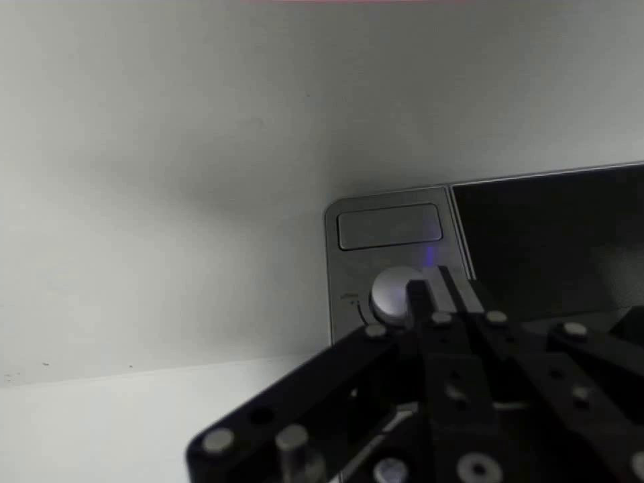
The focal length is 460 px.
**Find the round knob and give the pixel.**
(x=390, y=292)

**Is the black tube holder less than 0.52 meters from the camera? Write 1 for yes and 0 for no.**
can't see any black tube holder

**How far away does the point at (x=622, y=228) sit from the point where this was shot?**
0.246 meters

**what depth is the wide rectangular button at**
0.264 meters

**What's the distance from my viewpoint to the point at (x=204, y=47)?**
0.209 meters

